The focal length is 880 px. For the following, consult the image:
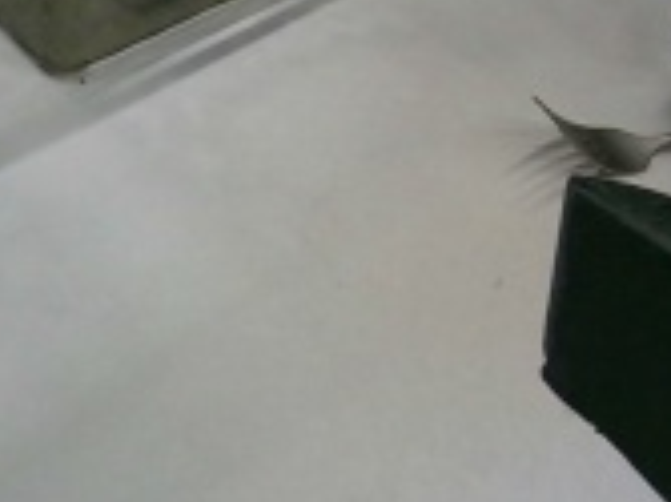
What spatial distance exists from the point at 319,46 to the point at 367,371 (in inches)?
5.67

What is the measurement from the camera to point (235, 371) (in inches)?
9.85

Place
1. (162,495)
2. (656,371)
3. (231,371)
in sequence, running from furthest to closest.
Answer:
(231,371)
(162,495)
(656,371)

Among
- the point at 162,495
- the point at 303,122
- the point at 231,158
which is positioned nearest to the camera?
the point at 162,495

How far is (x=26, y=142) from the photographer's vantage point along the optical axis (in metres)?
0.277

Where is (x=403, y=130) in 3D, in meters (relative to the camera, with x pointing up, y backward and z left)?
(0.045, -0.329, -0.024)

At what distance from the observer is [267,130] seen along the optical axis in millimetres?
311

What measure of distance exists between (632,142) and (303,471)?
18.8 cm

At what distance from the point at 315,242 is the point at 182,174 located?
0.049m

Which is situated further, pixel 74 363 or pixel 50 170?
pixel 50 170

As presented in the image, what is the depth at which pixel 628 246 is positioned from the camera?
91 millimetres

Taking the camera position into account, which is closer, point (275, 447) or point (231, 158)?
point (275, 447)

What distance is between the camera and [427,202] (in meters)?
0.310

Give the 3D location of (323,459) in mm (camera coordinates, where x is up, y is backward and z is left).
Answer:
(-55, -242, 4)

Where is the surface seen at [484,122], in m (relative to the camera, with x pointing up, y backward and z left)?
(0.049, -0.344, -0.054)

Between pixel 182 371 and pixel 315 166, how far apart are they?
3.73 inches

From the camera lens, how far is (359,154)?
12.42 inches

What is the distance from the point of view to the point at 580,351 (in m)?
0.099

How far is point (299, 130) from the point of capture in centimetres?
31.5

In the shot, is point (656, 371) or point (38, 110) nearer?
point (656, 371)

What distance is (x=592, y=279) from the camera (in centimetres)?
9.6

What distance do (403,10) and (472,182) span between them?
0.097m

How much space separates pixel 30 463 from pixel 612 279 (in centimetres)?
17.0
